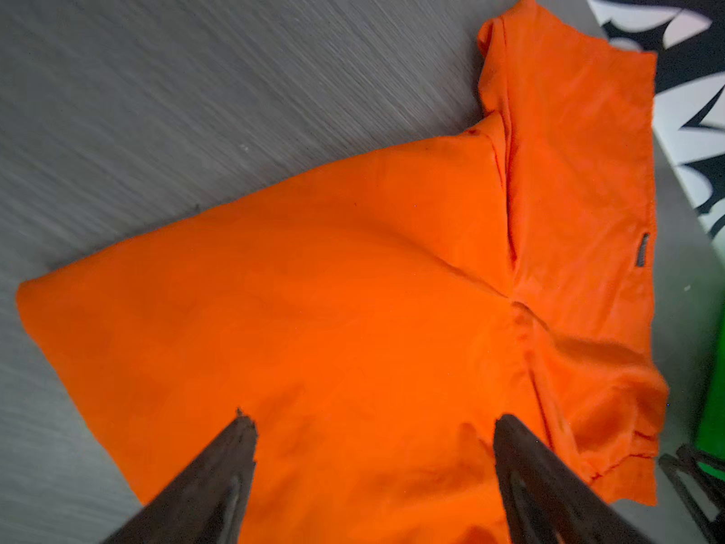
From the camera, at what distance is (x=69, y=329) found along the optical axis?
0.15 m

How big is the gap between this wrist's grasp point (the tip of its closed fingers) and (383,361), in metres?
0.11

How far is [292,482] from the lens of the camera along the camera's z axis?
0.19 meters

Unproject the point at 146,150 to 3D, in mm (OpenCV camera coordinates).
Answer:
(-113, -60, 160)

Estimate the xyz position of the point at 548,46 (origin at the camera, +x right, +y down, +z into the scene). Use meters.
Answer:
(0.170, -0.192, 0.265)

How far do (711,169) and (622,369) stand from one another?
350 millimetres

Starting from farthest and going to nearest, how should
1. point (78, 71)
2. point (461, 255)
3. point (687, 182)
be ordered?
point (687, 182) → point (461, 255) → point (78, 71)

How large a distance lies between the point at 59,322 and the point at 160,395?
55 millimetres

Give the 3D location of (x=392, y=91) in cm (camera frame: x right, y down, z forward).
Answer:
(2.2, -12.4, 21.8)

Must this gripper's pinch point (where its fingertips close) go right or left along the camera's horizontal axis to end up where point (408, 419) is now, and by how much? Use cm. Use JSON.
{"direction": "right", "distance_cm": 3.2}

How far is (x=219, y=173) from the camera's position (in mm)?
175

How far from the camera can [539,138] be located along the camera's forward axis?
265mm

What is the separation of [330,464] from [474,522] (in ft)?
0.46

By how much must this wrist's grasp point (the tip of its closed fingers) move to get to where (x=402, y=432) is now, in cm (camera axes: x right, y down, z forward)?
(2.7, 5.8, 12.4)

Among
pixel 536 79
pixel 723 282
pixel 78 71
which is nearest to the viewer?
pixel 78 71

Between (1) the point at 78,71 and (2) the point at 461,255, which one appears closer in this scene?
(1) the point at 78,71

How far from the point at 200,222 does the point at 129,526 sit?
0.450ft

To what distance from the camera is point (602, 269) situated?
32.1cm

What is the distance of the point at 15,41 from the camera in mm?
139

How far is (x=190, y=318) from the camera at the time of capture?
16.3 cm

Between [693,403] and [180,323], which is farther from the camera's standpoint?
[693,403]

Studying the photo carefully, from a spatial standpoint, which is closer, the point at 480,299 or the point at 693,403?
the point at 480,299

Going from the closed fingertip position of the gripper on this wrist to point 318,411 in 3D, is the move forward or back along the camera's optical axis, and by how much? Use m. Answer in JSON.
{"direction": "forward", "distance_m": 0.099}

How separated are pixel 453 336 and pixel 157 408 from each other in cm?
18.8

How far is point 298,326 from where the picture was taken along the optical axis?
18.4 cm

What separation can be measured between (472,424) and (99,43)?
1.084 feet

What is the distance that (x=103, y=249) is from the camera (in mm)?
156
